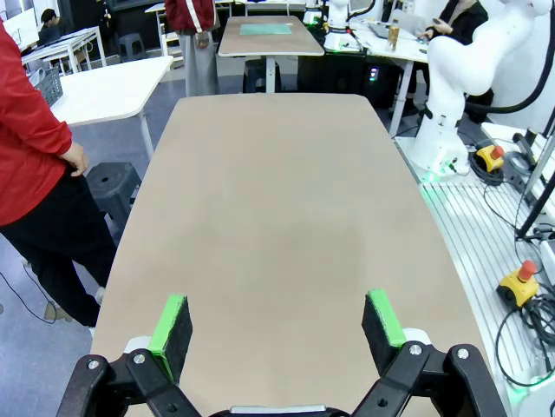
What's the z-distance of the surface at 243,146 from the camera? 0.73 metres.
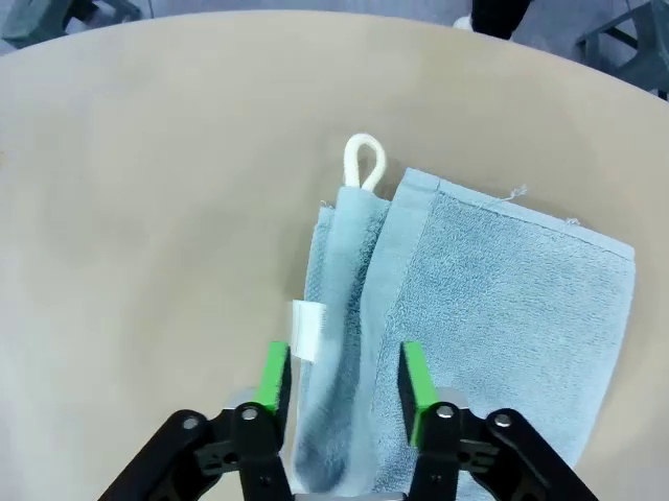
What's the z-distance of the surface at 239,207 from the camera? 0.20 metres.
